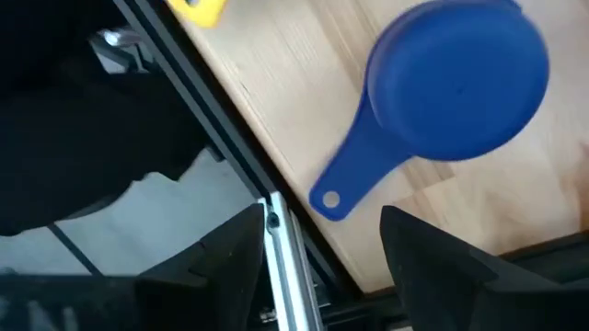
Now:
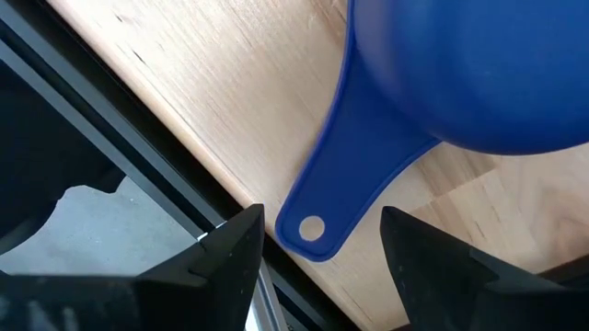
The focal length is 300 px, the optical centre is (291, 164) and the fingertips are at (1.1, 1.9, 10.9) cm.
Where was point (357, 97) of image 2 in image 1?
[366, 123]
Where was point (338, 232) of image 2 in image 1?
[348, 205]
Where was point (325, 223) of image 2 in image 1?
[340, 197]
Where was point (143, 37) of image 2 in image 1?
[248, 76]
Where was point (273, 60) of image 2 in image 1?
[319, 96]
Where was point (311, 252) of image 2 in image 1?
[328, 214]
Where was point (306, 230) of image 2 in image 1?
[327, 200]
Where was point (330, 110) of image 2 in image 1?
[349, 129]
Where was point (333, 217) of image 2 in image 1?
[346, 194]
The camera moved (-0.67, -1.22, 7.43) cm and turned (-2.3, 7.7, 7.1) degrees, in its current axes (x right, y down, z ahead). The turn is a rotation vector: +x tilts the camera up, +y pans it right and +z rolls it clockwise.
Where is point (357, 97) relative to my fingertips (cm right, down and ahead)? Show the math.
Match in image 1: (366, 123)
Lens distortion: small
Without the rotation = (366, 123) rotated by (2.3, -7.7, -7.1) degrees = (319, 105)
Shift in x = 319 - 357 = -38 px
Pixels from centre = 319 - 291 = 28 px
Depth = (focal length · move right - pixels from centre · move ahead) / shift = (300 · (-0.67) - 28 · 7.43) / (-38) = (-201 - 208.04) / (-38) = -409.04 / (-38) = 10.8 cm
Right of the camera = (x - centre x) · depth / focal length = (357 - 291) · 10.8 / 300 = 2.4 cm
Down from the camera = (y - centre y) · depth / focal length = (97 - 164) · 10.8 / 300 = -2.4 cm
Offset = (right, down, depth) - fingertips = (2.4, -2.4, 10.8) - (1.1, 1.9, 10.9) = (1.3, -4.3, -0.1) cm
Would closing now pinch that exact spot? no
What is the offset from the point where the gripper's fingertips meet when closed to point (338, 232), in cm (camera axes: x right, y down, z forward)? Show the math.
Match in image 1: (348, 205)
Lens distortion: small
Without the rotation = (348, 205) rotated by (2.3, -7.7, -7.1) degrees = (311, 187)
Shift in y = 187 - 232 = -45 px
Pixels from centre = 187 - 164 = 23 px
Depth = (focal length · move down - pixels from centre · move ahead) / shift = (300 · (-1.22) - 23 · 7.43) / (-45) = (-366 - 170.89) / (-45) = -536.89 / (-45) = 11.9 cm
Right of the camera = (x - centre x) · depth / focal length = (338 - 291) · 11.9 / 300 = 1.9 cm
Down from the camera = (y - centre y) · depth / focal length = (232 - 164) · 11.9 / 300 = 2.7 cm
Offset = (right, down, depth) - fingertips = (1.9, 2.7, 11.9) - (1.1, 1.9, 10.9) = (0.8, 0.8, 1.0) cm
Would closing now pinch that exact spot? maybe
